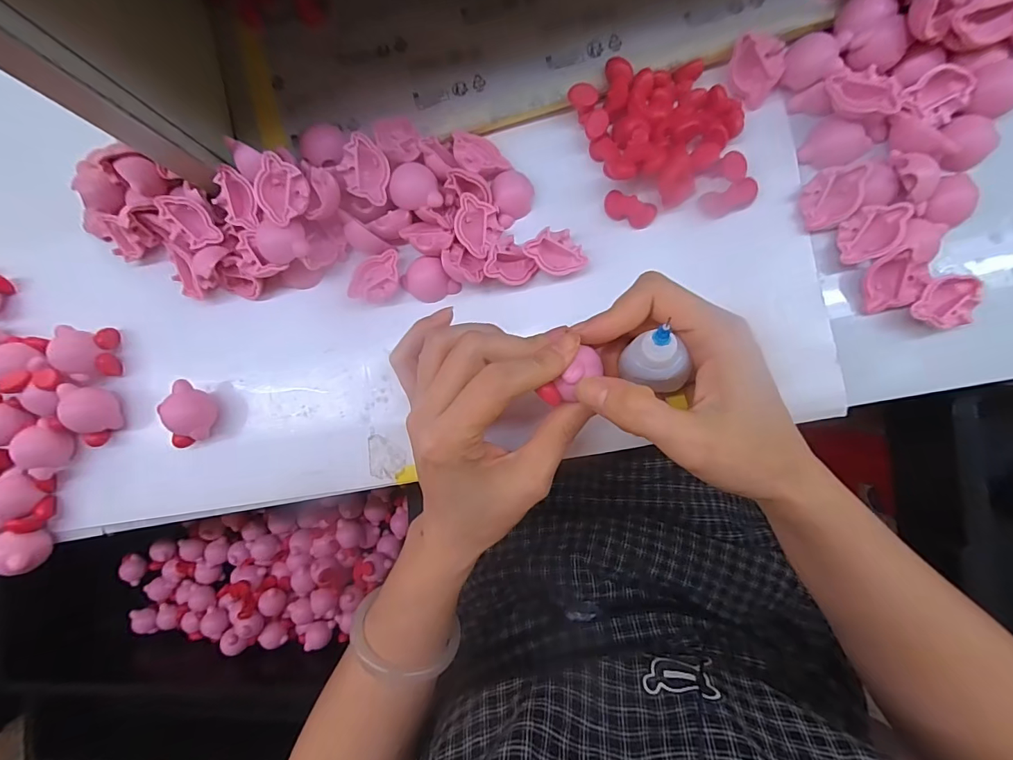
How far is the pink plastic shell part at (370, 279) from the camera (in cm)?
27.4
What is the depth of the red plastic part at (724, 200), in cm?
25.9
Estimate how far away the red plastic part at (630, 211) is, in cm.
26.8
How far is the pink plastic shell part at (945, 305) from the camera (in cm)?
24.3
